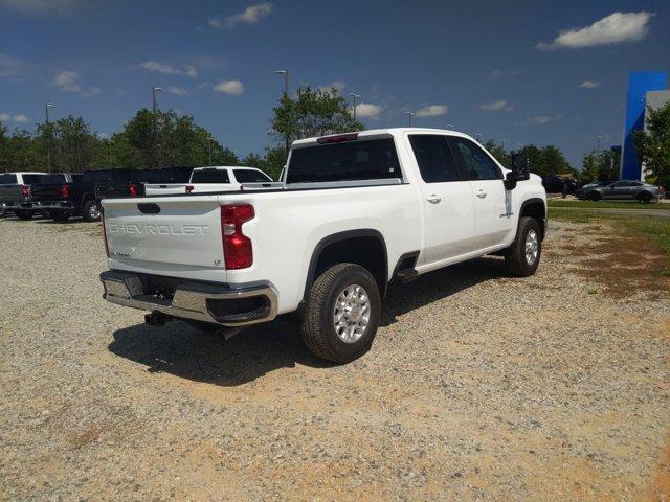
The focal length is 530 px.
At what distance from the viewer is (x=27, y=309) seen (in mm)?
6602

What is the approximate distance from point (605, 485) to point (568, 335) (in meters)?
2.49

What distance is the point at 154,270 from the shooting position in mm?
4160

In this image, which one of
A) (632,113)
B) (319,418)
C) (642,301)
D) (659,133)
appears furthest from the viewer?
(632,113)

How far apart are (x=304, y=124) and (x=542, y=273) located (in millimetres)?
20371

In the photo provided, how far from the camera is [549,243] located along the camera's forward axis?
11305mm

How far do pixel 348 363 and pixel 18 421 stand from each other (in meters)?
2.43

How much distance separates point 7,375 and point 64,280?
4239 millimetres

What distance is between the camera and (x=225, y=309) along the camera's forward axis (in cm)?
358

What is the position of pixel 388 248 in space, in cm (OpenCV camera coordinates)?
(48, -2, 470)

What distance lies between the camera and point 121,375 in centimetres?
437

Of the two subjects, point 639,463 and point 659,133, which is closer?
point 639,463

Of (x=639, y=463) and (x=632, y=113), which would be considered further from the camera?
(x=632, y=113)

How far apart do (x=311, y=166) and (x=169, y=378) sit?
2.74m

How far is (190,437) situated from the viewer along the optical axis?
131 inches

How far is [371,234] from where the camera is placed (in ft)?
14.7

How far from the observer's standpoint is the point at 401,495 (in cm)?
268

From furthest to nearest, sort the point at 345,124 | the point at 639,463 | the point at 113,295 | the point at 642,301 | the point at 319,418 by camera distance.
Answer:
the point at 345,124 > the point at 642,301 > the point at 113,295 > the point at 319,418 > the point at 639,463

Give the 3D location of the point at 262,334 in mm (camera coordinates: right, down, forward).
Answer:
(-737, 843, 5344)

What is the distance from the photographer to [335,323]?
167 inches

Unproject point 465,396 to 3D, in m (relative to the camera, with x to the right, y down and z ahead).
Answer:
(0.93, 1.04, 3.75)

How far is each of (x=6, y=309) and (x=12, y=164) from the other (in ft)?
136

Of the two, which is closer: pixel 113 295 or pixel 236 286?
pixel 236 286
